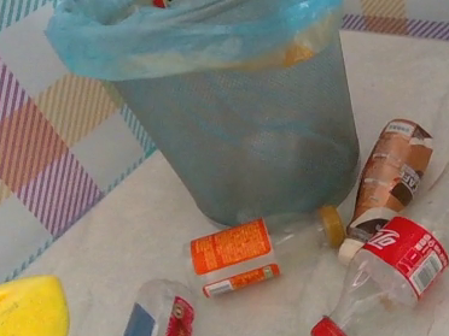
**What is the lateral distance, with direction, from the gripper tips to the red label near (x=403, y=243)?
A. right: 11.1 cm
B. left: 11.1 cm**
A

**Along the approach vector, what's the offset from the TCP to the red label near (x=403, y=243)?
A. 24.4 cm
B. 53.5 cm**
A

